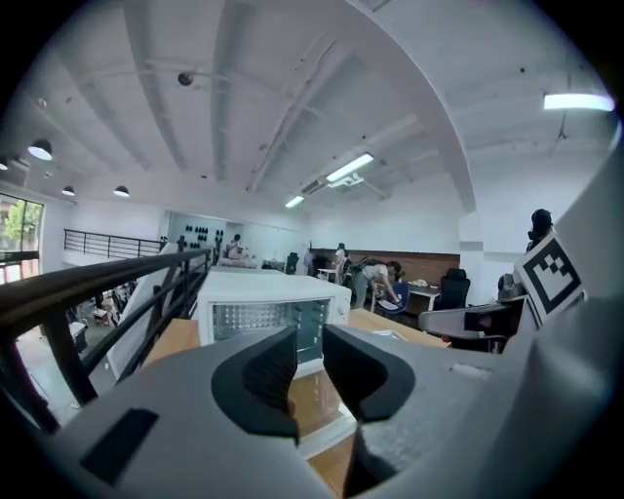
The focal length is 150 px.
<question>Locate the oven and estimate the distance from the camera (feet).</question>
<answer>column 262, row 313, 1.8ft</answer>
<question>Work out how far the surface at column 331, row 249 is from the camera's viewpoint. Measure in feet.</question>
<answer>Roughly 16.5ft.</answer>
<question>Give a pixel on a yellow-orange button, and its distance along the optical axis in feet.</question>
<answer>I don't see a yellow-orange button.</answer>
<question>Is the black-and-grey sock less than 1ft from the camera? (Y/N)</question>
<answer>I don't see a black-and-grey sock.</answer>
